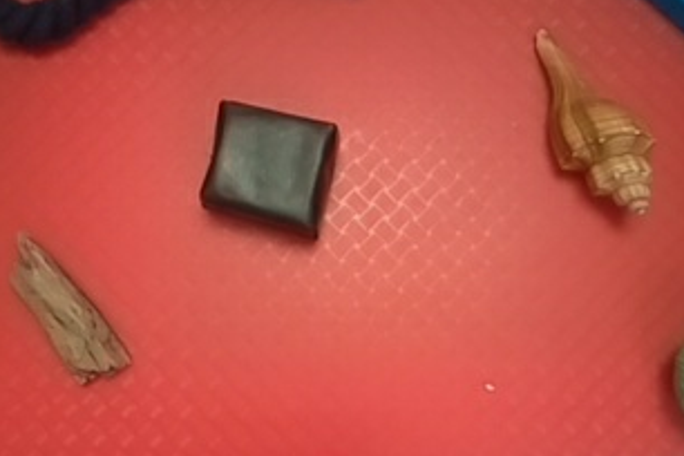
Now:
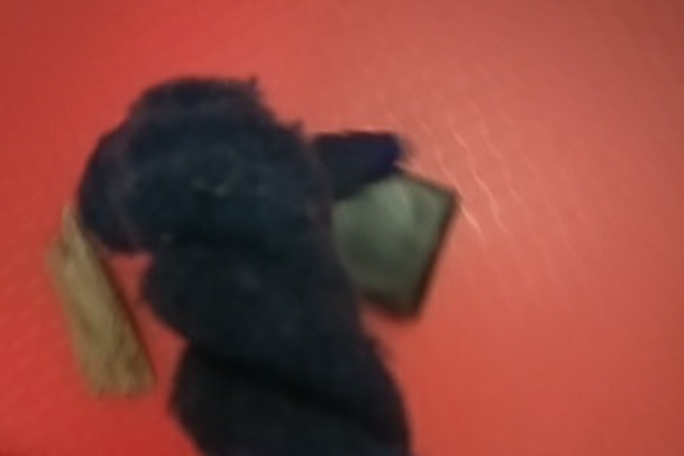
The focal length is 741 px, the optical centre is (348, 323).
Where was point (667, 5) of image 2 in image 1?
out of view
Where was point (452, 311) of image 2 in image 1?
[352, 221]
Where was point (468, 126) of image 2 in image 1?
[317, 81]
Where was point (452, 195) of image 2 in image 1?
[329, 126]
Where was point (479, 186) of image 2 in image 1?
[340, 122]
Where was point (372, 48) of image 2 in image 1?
[226, 47]
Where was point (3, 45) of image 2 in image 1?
out of view
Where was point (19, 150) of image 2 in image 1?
out of view
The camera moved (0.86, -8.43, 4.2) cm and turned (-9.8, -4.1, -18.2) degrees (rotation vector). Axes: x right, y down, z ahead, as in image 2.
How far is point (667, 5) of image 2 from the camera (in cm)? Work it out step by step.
Match in image 1: out of view, so can't triangulate
Estimated depth ≈ 24.6 cm
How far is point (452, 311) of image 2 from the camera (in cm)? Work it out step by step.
Match in image 1: (352, 221)
Lens distortion: small
With the camera's turn undone = (352, 221) rotated by (9.8, 4.1, 18.2) degrees = (459, 104)
Parallax in y = 104 − 311 = -207 px
Pixels from centre = 104 − 323 = -219 px
Depth = (focal length × move down − pixels from centre × move ahead) / parallax = (741 × (-8.43) − (-219) × 4.2) / (-207) = (-6246.63 − (-919.8)) / (-207) = -5326.83 / (-207) = 25.7 cm
